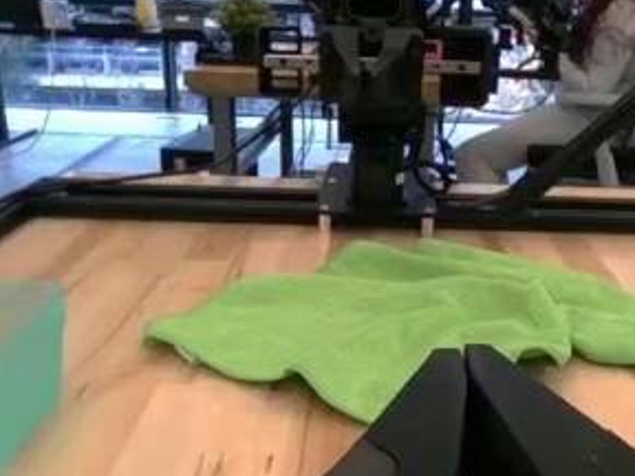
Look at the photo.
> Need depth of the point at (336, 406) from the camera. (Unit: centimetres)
Approx. 42.1 cm.
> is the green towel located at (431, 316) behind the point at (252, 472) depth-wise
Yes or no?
Yes.
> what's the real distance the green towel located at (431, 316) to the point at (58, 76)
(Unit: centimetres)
Approx. 393.3 cm.
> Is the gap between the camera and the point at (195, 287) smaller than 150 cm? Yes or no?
Yes.
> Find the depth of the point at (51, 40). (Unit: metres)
Approx. 3.653 m.
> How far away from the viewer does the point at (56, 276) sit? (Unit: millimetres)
Approx. 625 mm.
